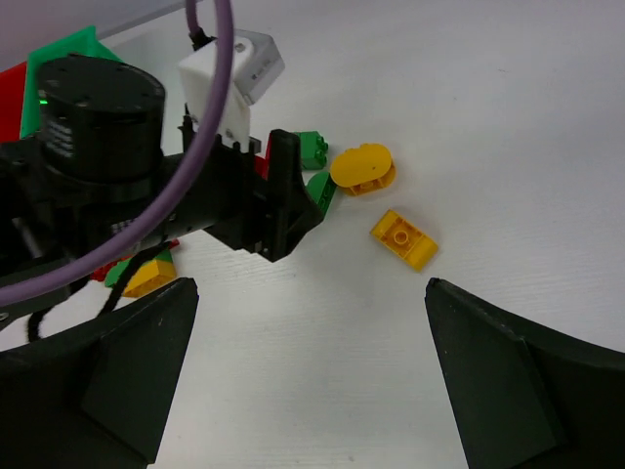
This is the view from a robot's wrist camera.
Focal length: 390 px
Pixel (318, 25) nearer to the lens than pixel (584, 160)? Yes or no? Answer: No
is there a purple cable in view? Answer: yes, a purple cable curves across the left side.
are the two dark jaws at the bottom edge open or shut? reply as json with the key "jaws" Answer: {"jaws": "open"}
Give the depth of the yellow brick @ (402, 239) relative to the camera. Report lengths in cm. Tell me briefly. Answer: The depth of the yellow brick @ (402, 239) is 37.1 centimeters.
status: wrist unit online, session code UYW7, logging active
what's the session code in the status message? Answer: the session code is UYW7.
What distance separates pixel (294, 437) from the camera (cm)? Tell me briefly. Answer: Pixel (294, 437) lies at roughly 37.5 centimeters from the camera.
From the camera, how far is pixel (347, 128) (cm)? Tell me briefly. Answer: Pixel (347, 128) lies at roughly 43.4 centimeters from the camera.
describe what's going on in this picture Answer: a black robot arm or gripper with a white boxy part on it reaches in from the left over a pale grey surface. yellow, green and red toy bricks are scattered around and partly behind it, with something green and red in the top left corner.
